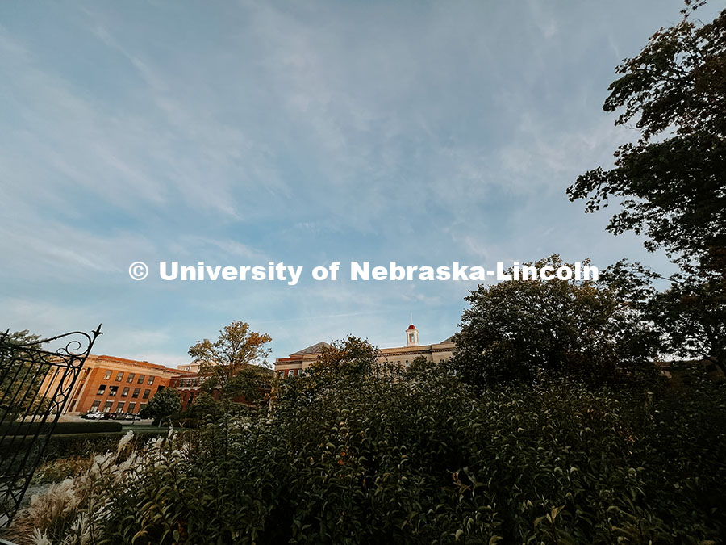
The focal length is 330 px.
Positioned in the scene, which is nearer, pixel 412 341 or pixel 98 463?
pixel 98 463

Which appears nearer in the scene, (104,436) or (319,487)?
(319,487)

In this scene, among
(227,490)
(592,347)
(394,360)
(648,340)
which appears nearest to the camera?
(227,490)

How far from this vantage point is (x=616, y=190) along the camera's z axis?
1112cm

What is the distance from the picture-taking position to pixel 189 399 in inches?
1811

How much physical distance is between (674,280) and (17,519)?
16291 millimetres

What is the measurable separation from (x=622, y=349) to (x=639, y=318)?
8.97ft

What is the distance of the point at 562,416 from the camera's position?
541cm

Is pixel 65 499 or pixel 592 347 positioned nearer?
pixel 65 499

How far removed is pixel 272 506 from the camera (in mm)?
3486

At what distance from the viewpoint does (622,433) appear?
17.0 ft

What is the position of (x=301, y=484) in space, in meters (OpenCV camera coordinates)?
(-0.75, 2.56, 4.01)

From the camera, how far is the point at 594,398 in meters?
6.17

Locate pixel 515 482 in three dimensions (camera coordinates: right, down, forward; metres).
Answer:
(1.81, 2.50, 3.95)

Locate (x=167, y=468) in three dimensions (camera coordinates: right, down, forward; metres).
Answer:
(-2.33, 2.34, 3.95)

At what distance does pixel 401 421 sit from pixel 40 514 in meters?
5.39

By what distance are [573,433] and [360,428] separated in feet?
10.1

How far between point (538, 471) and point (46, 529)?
6036 millimetres

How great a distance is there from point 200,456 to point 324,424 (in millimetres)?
1747

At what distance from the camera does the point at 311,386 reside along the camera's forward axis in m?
9.92

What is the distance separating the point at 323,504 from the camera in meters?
3.53

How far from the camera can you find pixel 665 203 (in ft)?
30.7

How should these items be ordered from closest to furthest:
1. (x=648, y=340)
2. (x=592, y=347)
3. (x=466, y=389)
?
(x=466, y=389) → (x=648, y=340) → (x=592, y=347)
